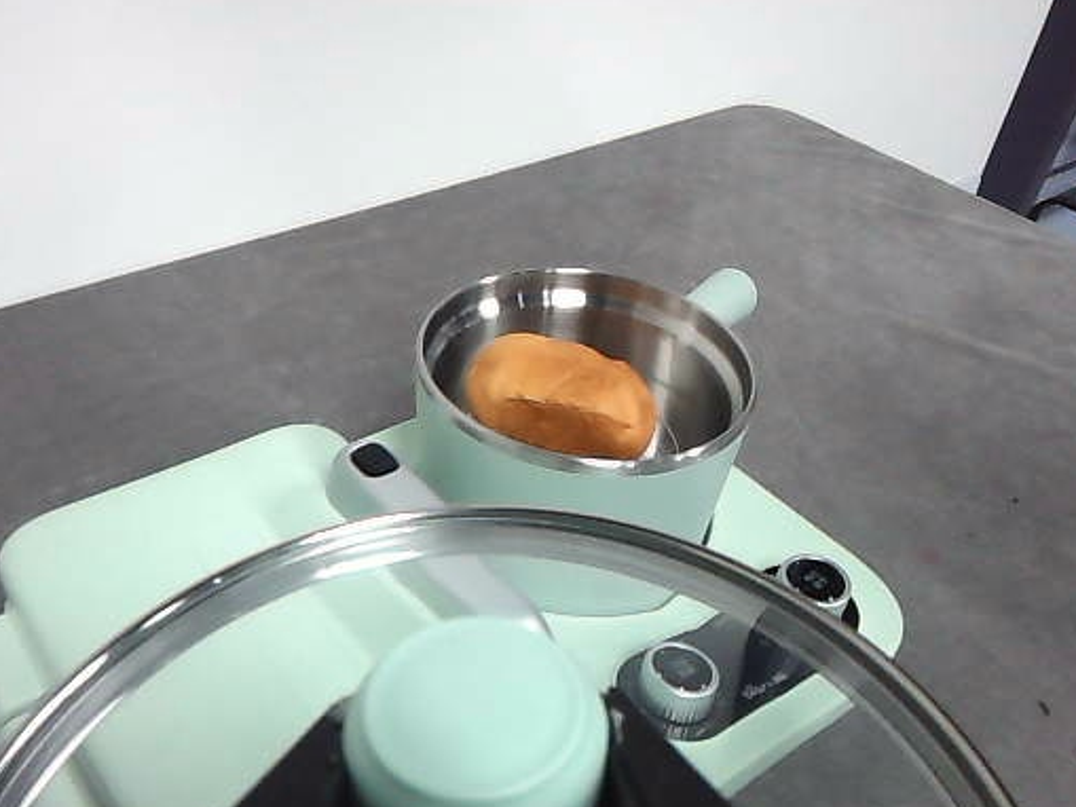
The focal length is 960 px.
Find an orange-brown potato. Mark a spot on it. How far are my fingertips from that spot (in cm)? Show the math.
Where the fingertips would meet: pixel (484, 728), depth: about 12.3 cm
Orange-brown potato: pixel (538, 389), depth: about 43.9 cm
Ahead = object depth - fingertip depth = 43.9 - 12.3 = 31.6 cm
Right of the fingertips: about 2.7 cm
Down from the fingertips: about -7.9 cm
Distance = sqrt(ahead^2 + right^2 + down^2) = sqrt(31.6^2 + 2.7^2 + (-7.9)^2) = 32.7 cm
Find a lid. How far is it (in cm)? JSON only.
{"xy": [468, 698], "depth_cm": 10.9}
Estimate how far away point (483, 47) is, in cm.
80.7
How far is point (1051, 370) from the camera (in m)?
0.715
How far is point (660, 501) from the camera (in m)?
0.409
